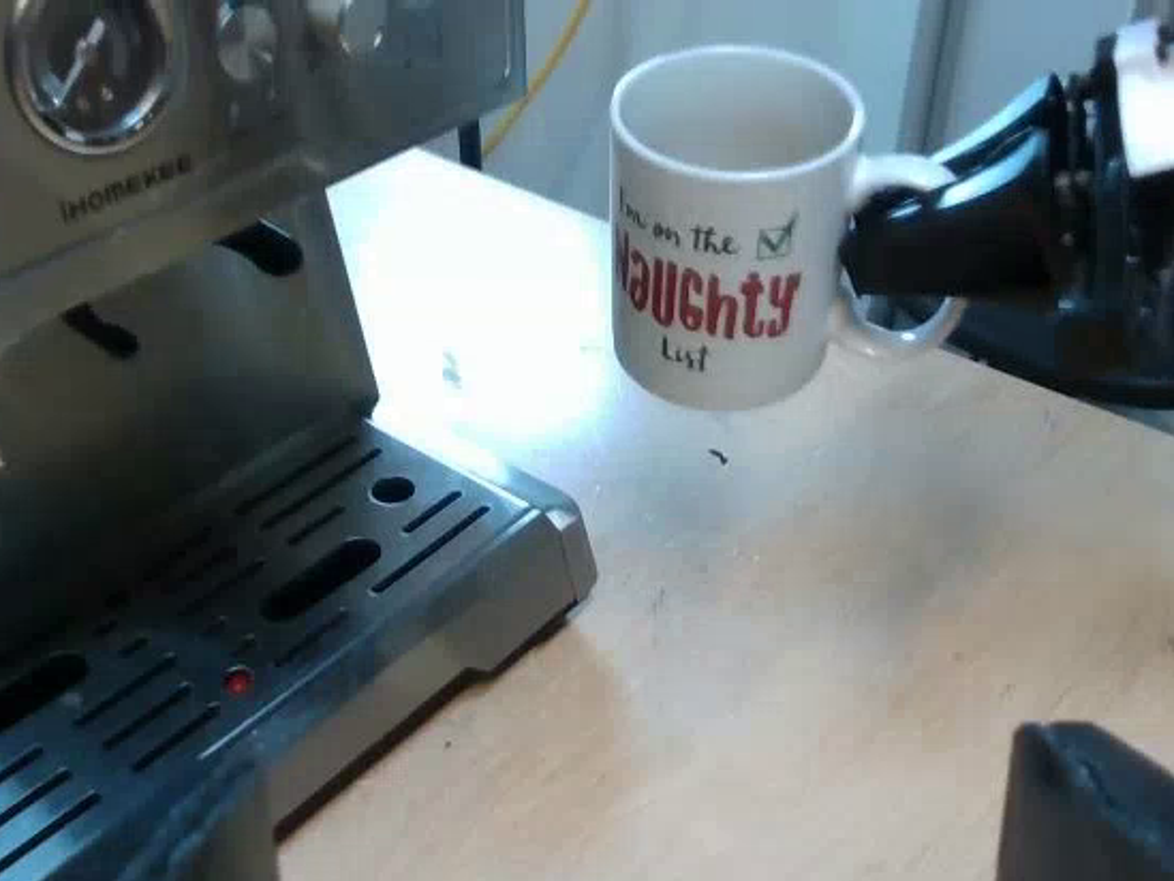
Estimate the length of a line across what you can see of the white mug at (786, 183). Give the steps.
Physical size ~ 11.2 cm
Edges: (785, 51), (788, 393)
Size in the image = sqrt((788 - 785)**2 + (393 - 51)**2) = 342 px
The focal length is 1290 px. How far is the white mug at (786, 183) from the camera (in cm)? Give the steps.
Distance from the camera = focal length * physical size / size in the image = 1290 * 11.2 / 342 = 42.2 cm
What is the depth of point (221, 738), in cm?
43.8
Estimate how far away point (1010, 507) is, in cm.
62.7
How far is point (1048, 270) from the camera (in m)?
0.374
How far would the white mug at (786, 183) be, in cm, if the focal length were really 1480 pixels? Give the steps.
Distance from the camera = focal length * physical size / size in the image = 1480 * 11.2 / 342 = 48.5 cm
